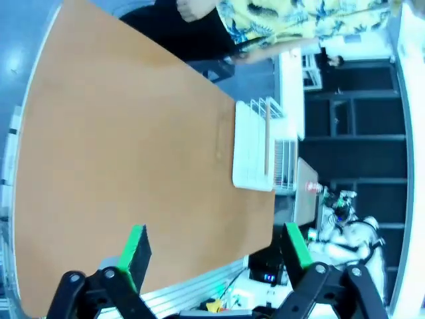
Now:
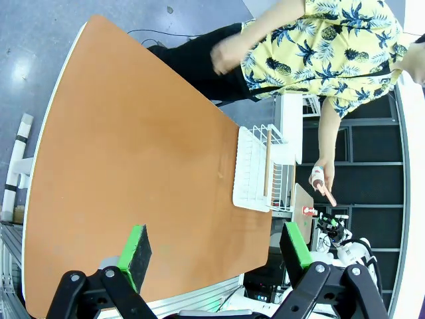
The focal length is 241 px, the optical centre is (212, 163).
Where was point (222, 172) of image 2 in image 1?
[221, 152]
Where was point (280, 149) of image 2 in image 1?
[281, 124]
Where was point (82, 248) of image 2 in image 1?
[73, 244]
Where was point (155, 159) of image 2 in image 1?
[146, 143]
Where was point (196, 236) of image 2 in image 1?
[195, 221]
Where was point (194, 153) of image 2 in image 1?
[189, 134]
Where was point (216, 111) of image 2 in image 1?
[211, 89]
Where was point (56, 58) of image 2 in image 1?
hidden
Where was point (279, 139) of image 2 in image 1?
[279, 112]
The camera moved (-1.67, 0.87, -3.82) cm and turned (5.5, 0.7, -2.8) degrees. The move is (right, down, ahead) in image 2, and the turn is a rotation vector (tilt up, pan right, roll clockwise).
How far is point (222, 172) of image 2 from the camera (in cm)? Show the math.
Match in image 1: (221, 152)
Lens distortion: small
With the camera's turn undone = (221, 152) rotated by (-5.5, -0.7, 2.8) degrees = (218, 176)
Shift in x = 218 - 222 = -4 px, too small to triangulate
Depth by eye ≈ 81.9 cm
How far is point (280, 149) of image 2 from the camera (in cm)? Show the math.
Match in image 1: (281, 124)
Lens distortion: small
With the camera's turn undone = (281, 124) rotated by (-5.5, -0.7, 2.8) degrees = (278, 151)
Shift in x = 278 - 280 = -2 px, too small to triangulate
Depth by eye ≈ 109.4 cm
